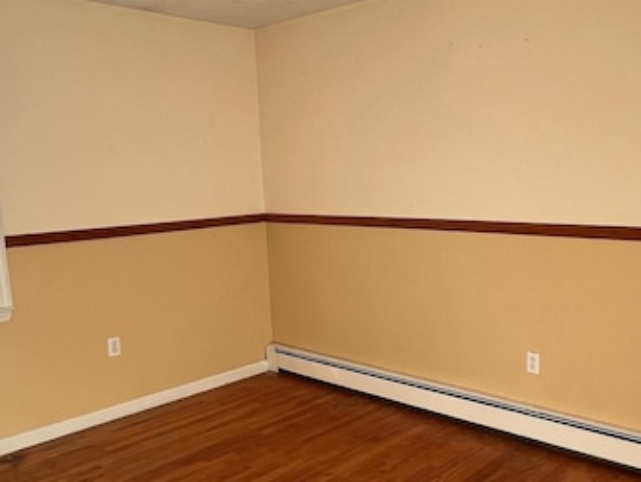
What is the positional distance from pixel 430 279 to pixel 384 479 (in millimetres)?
1133

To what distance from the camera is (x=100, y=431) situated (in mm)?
3527

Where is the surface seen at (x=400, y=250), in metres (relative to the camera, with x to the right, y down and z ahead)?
(0.47, 0.06, 3.50)

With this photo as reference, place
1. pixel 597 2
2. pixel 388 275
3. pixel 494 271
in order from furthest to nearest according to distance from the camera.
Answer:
1. pixel 388 275
2. pixel 494 271
3. pixel 597 2

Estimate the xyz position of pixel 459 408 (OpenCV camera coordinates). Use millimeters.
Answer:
(755, 903, 3183)

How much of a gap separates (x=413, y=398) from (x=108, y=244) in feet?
6.30

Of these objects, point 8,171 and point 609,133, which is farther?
point 8,171

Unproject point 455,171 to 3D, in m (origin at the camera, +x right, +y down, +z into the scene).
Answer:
(0.71, -0.36, 3.15)

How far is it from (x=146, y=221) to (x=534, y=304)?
228cm

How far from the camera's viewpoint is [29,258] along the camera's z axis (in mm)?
3402

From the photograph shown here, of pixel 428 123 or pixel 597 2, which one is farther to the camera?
pixel 428 123

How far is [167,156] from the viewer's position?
153 inches

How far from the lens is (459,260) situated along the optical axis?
3192 millimetres

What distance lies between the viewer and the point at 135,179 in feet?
12.3

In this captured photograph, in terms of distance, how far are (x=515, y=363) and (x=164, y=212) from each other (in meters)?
2.25

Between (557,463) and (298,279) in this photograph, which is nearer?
(557,463)

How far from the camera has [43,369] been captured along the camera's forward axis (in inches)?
136

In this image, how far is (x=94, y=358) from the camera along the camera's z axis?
3615 millimetres

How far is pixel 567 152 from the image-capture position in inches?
105

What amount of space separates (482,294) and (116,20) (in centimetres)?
248

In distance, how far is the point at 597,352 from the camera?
2.64 metres

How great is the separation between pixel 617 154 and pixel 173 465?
250 cm

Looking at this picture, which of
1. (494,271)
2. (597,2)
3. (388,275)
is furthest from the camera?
(388,275)
